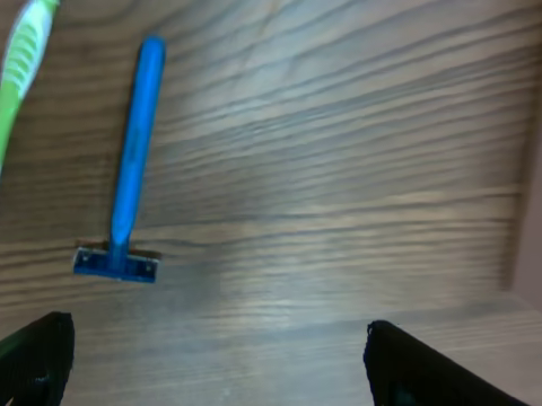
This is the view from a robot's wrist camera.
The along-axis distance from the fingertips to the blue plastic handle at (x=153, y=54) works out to 9.7 cm.
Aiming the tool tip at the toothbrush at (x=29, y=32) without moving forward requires 7.6 cm to the left and 7.0 cm up.
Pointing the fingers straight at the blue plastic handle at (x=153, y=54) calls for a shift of 2.7 cm to the left and 6.1 cm up.
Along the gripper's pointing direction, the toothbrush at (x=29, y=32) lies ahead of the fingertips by 9.3 cm.
